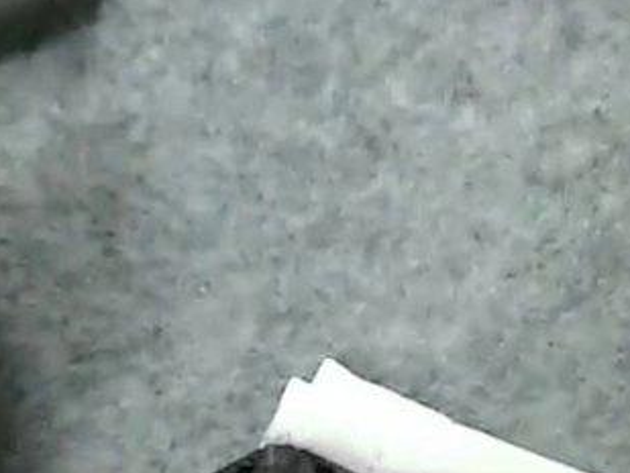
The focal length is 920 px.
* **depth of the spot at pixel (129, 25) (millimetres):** 120
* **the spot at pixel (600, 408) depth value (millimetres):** 125
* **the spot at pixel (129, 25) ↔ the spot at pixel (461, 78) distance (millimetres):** 43
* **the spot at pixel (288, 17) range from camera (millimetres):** 121
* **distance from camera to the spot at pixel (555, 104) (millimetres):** 123
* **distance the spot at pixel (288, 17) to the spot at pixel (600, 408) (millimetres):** 67
